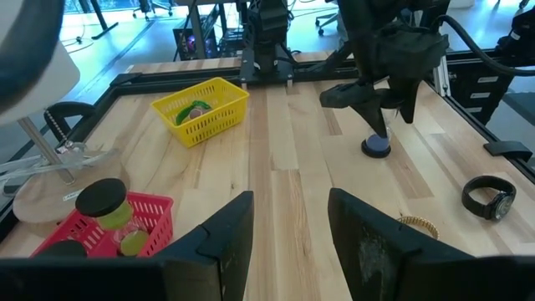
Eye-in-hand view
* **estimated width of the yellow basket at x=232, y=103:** 16 cm.
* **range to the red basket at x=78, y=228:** 31 cm.
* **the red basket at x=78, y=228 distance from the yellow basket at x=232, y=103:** 29 cm.
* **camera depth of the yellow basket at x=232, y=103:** 48 cm.
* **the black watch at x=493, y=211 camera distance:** 32 cm.
